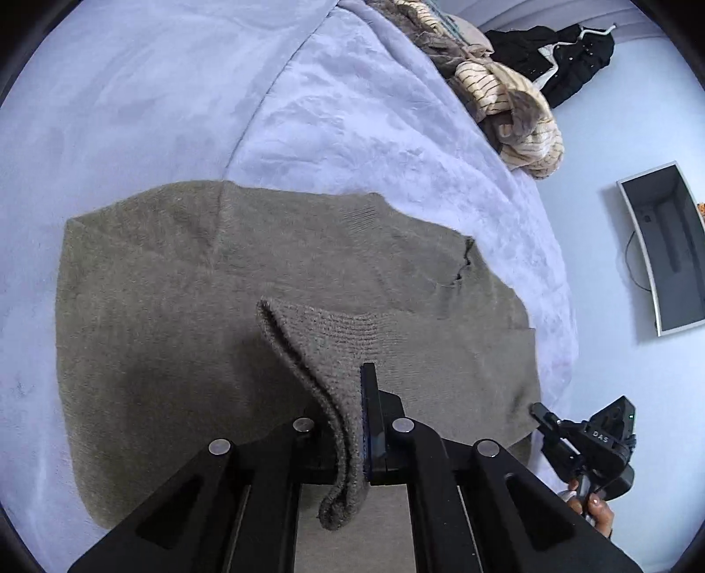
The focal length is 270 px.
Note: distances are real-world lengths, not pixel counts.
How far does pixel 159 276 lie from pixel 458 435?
0.26 meters

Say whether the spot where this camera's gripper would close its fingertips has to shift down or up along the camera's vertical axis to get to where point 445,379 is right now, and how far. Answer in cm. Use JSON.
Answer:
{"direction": "down", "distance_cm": 3.0}

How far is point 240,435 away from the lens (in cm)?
11.7

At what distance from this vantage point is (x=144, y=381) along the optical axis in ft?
0.32

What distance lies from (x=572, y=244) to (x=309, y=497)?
0.91 metres

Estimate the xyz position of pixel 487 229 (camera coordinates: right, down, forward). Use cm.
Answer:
(16.2, -8.8, 29.7)

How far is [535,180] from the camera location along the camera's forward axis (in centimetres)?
61.3

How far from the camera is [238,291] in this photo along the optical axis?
0.443 ft

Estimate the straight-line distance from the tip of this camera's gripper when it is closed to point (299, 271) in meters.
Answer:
0.07

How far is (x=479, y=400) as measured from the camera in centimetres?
23.8

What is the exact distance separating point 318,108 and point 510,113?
0.45 m

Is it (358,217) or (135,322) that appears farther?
(358,217)

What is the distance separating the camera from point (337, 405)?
0.09 metres

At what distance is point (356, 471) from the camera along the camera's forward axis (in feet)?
0.22

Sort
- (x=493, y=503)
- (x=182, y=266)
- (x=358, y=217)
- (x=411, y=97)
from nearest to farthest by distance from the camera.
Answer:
1. (x=493, y=503)
2. (x=182, y=266)
3. (x=358, y=217)
4. (x=411, y=97)

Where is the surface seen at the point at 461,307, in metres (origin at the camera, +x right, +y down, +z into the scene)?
(0.104, 0.005, 0.252)

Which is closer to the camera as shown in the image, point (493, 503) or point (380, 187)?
point (493, 503)

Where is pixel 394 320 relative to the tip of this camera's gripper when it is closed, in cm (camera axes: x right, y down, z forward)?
(2.8, -2.2, 5.8)

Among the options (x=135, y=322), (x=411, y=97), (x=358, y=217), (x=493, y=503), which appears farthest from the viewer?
(x=411, y=97)

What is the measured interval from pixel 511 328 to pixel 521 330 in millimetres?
31

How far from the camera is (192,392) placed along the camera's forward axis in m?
0.11

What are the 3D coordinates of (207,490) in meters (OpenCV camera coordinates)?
(-0.036, 0.046, 0.047)

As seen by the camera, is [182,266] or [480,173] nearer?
[182,266]

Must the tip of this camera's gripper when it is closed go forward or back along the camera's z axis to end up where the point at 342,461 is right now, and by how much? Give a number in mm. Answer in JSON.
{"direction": "back", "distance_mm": 62}

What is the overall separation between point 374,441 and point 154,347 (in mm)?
108

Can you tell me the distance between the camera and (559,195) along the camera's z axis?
0.71 meters

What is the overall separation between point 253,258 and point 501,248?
0.992ft
